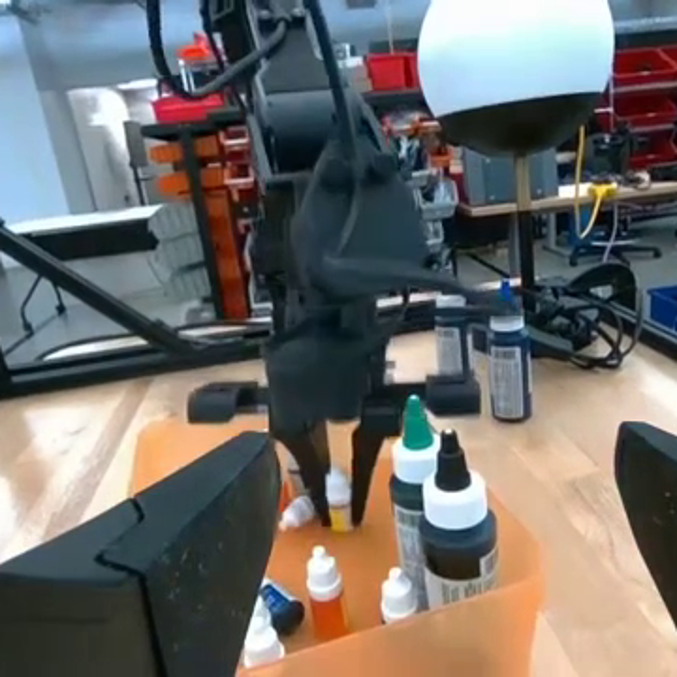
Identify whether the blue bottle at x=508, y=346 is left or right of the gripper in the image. Right
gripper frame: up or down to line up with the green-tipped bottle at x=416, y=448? Down
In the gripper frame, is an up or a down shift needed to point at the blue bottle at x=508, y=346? Down
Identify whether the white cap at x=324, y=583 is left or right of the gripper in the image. Left
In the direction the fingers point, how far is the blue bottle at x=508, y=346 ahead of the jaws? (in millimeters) 364mm
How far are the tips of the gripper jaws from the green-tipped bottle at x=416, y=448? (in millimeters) 168mm
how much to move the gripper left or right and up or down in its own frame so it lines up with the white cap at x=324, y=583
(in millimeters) Left by 43mm; down by 158mm
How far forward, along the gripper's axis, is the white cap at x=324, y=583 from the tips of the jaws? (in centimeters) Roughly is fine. 14cm
